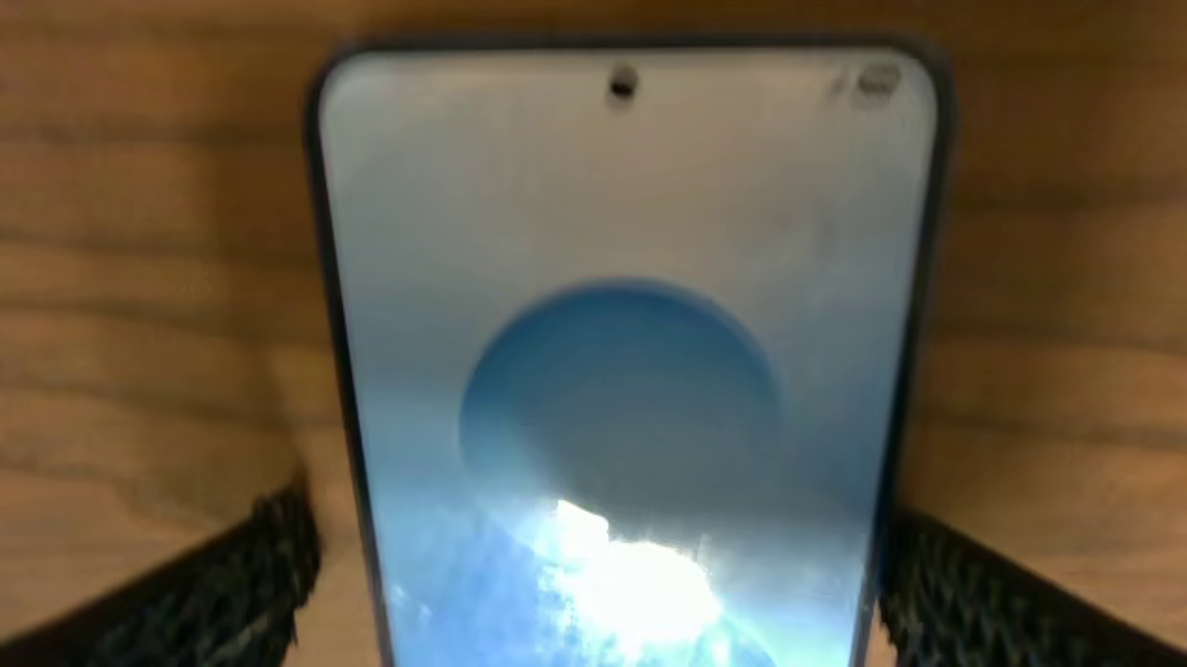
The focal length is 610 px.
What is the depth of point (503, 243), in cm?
7.4
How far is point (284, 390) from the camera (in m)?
0.09
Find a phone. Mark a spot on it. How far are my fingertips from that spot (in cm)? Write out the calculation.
Where the fingertips would meet: pixel (591, 547), depth: about 9.5 cm
Phone: pixel (627, 212), depth: about 7.3 cm
Forward = object depth - fingertip depth = 7.3 - 9.5 = -2.2 cm
Right of the fingertips: about 0.5 cm
Down from the fingertips: about -4.8 cm
Straight-line distance = sqrt(forward^2 + right^2 + down^2) = sqrt((-2.2)^2 + 0.5^2 + (-4.8)^2) = 5.3 cm
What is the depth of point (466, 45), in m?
0.07
